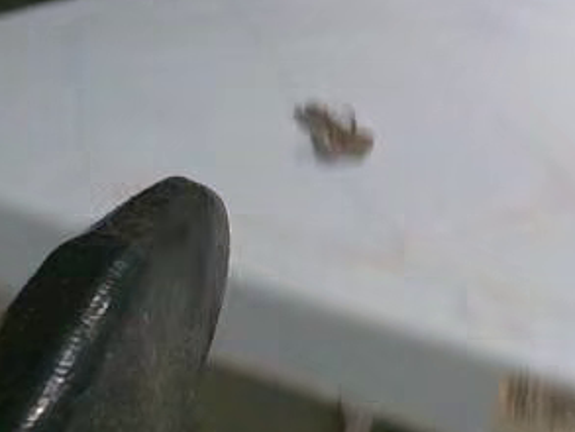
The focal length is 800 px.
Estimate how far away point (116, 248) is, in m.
0.075
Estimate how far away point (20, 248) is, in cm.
31.2
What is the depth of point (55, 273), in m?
0.071
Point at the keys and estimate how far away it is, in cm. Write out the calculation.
Pixel: (332, 128)
Edges: (305, 131), (371, 131)
Apparent size = 371 - 305 = 66 px
True size ≈ 3.3 cm
Depth = focal length * true size / apparent size = 800 * 3.3 / 66 = 40.0 cm
